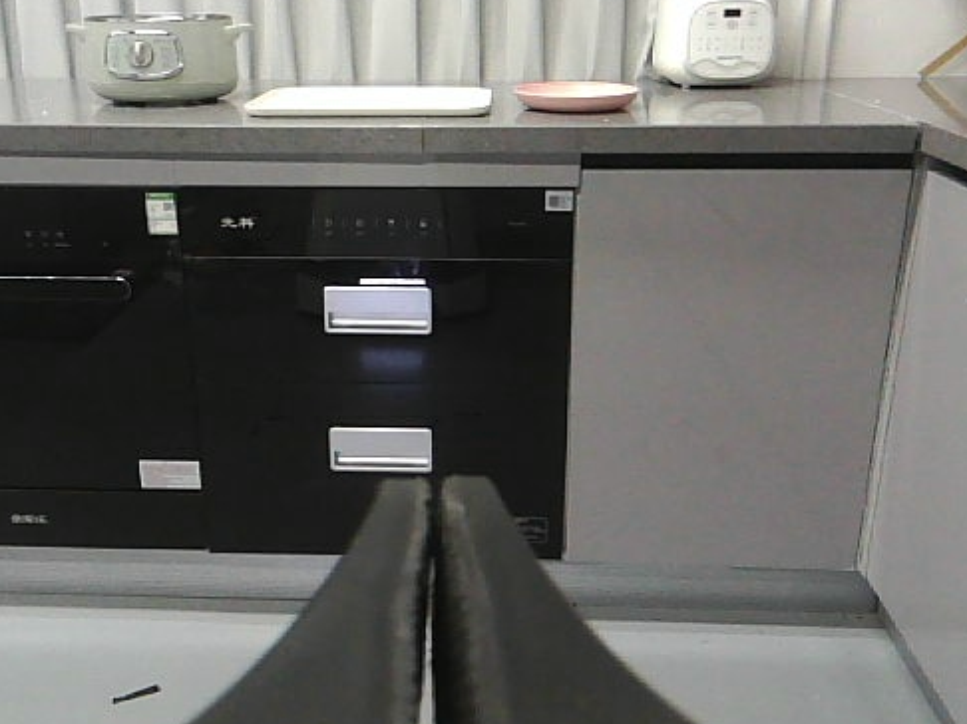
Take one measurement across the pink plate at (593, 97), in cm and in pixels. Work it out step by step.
Real span ≈ 16.9 cm
Edges: (520, 97), (633, 97)
Apparent span = 633 - 520 = 113 px
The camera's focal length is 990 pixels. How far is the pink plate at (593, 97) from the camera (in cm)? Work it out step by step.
Distance = focal length · real span / apparent span = 990 · 16.9 / 113 = 148.1 cm
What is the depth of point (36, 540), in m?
1.669
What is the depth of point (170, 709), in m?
1.466
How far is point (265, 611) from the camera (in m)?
1.684
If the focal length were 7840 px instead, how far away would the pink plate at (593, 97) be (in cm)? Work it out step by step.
Distance = focal length · real span / apparent span = 7840 · 16.9 / 113 = 1172.5 cm
